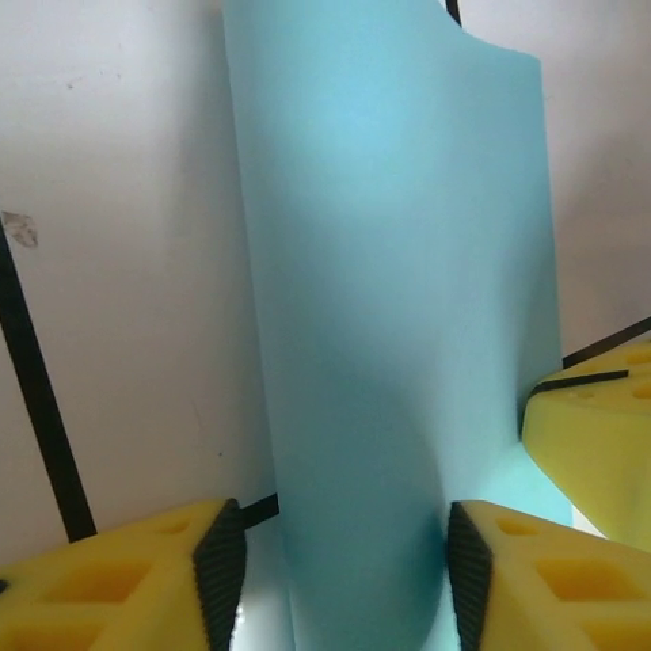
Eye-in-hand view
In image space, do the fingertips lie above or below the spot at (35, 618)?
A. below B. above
B. above
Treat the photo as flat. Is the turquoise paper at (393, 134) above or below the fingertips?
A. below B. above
B. above
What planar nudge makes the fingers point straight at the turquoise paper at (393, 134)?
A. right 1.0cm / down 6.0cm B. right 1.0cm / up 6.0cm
B. right 1.0cm / up 6.0cm
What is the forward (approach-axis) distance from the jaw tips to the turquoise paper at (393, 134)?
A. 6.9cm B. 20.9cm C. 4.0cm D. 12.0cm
C. 4.0cm
